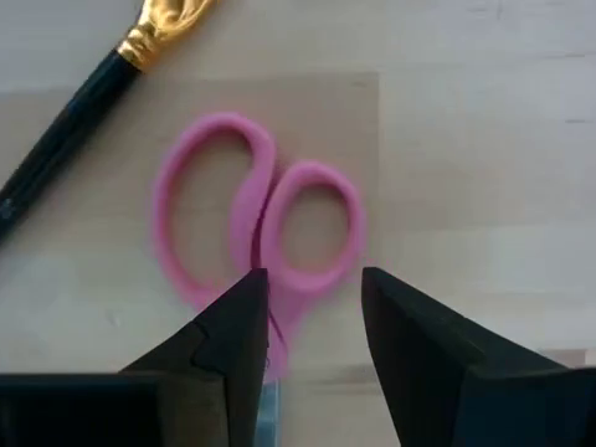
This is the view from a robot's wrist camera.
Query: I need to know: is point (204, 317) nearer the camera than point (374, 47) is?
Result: Yes.
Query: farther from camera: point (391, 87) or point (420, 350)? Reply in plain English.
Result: Point (391, 87) is further.
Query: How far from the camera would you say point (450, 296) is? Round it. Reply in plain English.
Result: Estimated at 13 centimeters.
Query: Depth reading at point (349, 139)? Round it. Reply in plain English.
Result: Around 11 centimeters.
